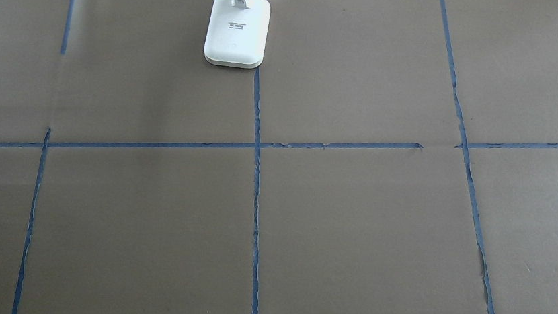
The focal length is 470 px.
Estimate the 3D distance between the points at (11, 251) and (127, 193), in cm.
21.9
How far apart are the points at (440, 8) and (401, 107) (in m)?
0.271
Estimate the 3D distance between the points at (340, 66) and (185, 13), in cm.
35.4
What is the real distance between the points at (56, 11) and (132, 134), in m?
0.354
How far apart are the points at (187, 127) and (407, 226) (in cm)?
45.1
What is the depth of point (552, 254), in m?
0.824
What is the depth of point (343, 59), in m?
0.971
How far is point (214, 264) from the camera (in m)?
0.818
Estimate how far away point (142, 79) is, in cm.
94.2
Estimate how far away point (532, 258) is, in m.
0.822
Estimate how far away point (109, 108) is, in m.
0.929
